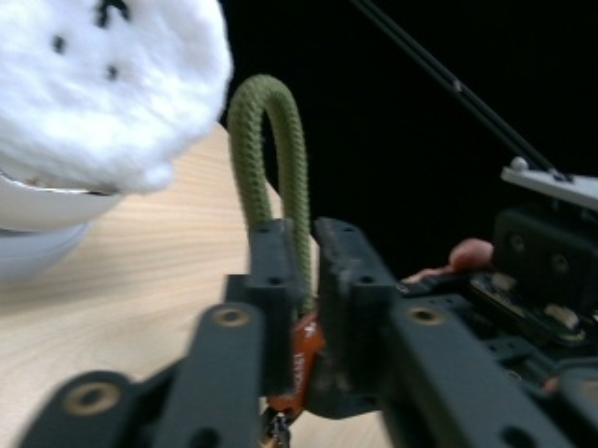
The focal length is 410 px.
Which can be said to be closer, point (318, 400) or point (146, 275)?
point (318, 400)

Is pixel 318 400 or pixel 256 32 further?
pixel 256 32

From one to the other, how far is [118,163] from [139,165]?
10 millimetres

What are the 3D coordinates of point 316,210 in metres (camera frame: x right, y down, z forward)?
(0.051, -0.043, 1.248)

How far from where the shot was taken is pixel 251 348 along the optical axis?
0.064m

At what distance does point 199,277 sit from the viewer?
1.077ft

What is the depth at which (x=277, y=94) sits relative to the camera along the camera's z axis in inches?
4.79

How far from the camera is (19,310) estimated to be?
7.61 inches

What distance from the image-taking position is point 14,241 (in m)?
0.200

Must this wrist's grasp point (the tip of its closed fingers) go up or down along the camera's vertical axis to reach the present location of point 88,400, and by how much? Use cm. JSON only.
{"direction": "down", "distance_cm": 1.9}

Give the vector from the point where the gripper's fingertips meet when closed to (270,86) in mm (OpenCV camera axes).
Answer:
(-10, -47, 6)

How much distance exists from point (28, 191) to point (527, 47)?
1.136 m

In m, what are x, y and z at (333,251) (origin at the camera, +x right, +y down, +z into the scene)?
(0.007, 0.006, 0.091)

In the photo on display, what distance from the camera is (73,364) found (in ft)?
0.644

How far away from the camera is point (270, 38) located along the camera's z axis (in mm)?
1266

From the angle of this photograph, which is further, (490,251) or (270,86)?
(490,251)

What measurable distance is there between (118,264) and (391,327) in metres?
0.243

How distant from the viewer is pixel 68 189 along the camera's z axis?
17.8 centimetres

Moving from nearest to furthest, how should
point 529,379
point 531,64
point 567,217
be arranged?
point 529,379 < point 567,217 < point 531,64

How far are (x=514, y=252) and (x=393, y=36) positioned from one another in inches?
43.00

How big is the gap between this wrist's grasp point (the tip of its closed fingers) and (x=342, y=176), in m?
1.117

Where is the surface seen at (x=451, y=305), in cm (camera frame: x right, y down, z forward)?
(6.7, 3.6, 18.6)

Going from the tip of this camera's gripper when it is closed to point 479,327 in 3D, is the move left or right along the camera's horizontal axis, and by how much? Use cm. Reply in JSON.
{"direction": "right", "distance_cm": 7.7}

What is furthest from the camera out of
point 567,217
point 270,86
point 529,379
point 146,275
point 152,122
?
point 146,275

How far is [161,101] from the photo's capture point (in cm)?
20.3

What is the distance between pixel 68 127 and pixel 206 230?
22.3 centimetres
